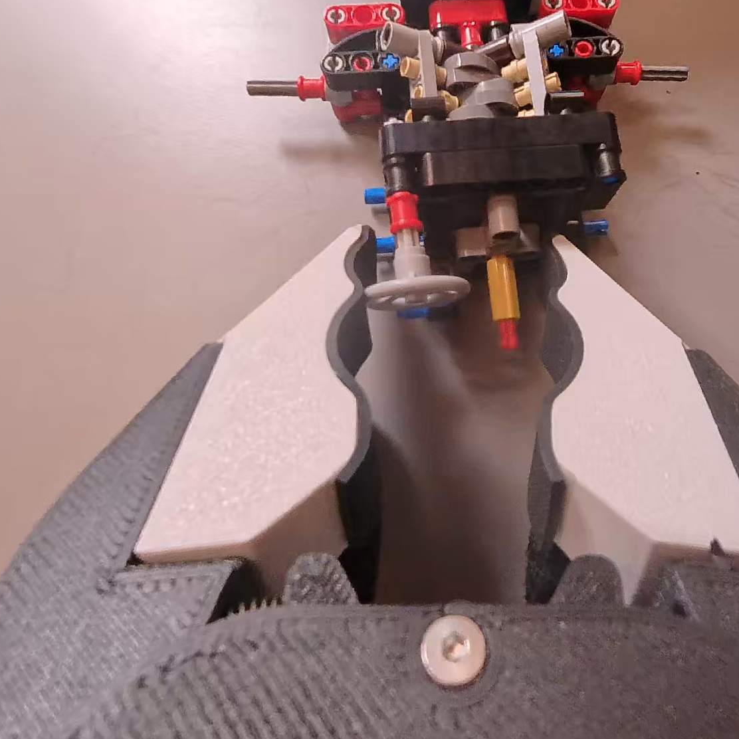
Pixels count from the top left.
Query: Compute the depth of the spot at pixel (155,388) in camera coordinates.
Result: 16.3 cm
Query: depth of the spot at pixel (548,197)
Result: 11.6 cm
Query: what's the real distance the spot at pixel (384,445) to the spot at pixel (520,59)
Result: 11.1 cm
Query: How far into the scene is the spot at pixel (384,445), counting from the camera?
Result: 15.3 cm
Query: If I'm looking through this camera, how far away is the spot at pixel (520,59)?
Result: 12.7 cm
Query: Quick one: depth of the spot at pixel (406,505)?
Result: 15.0 cm
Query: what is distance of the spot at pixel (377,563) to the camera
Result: 14.9 cm
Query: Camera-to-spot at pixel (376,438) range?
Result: 15.3 cm
